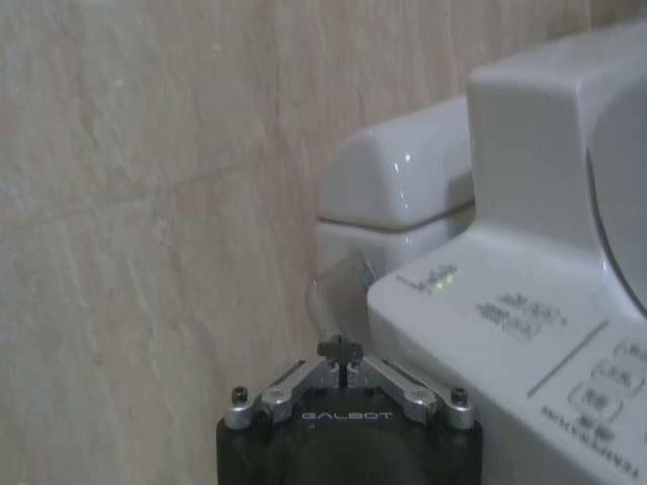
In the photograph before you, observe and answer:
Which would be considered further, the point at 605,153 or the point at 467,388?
the point at 605,153

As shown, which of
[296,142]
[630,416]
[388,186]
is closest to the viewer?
[630,416]

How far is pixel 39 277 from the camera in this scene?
0.271 m

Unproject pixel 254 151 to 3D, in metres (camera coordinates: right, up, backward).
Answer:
(-0.082, 0.081, -0.352)

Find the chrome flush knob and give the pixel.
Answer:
(339,292)

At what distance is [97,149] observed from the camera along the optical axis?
290 millimetres

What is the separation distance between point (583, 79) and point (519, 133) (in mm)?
33

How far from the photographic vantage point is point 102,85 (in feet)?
0.959

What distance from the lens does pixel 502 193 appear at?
7.87 inches

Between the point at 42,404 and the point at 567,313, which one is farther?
the point at 42,404

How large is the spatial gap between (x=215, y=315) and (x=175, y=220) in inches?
3.20

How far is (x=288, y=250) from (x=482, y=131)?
0.225 m

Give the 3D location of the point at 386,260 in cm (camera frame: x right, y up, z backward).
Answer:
(4.6, -0.6, -26.4)

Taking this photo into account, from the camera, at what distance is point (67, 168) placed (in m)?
0.281

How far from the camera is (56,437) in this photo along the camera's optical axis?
274 millimetres

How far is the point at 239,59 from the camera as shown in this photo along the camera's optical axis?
34.6 centimetres

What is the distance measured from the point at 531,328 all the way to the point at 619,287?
0.051 metres

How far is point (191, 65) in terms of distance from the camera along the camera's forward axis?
325 millimetres
